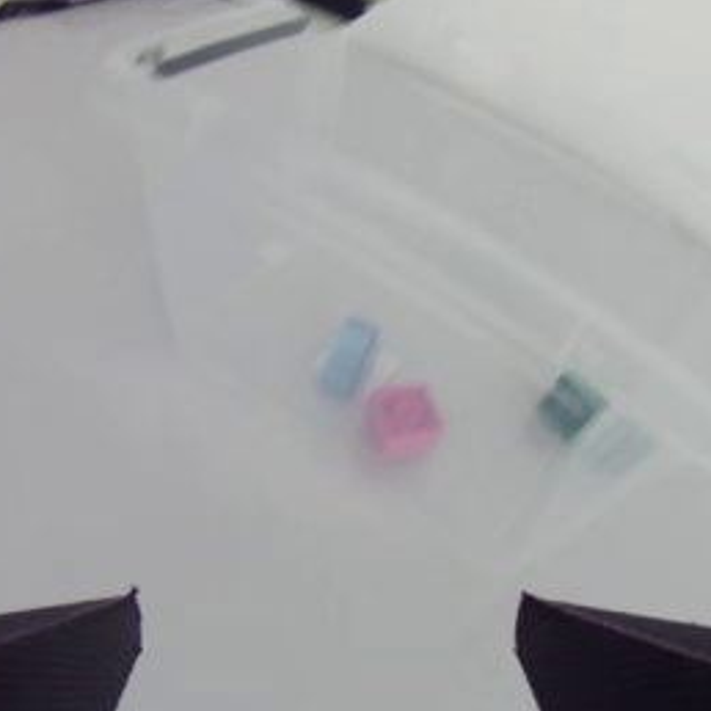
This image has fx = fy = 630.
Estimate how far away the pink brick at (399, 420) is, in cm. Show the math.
Actual size ~ 3.9 cm
Edge pixels: (368, 424), (439, 417)
Size in the image = sqrt((439 - 368)**2 + (424 - 417)**2) = 71 px
Depth = focal length * actual size / size in the image = 630 * 3.9 / 71 = 34.6 cm
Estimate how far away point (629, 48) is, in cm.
46.8
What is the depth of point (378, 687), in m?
0.269
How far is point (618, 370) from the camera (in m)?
0.160
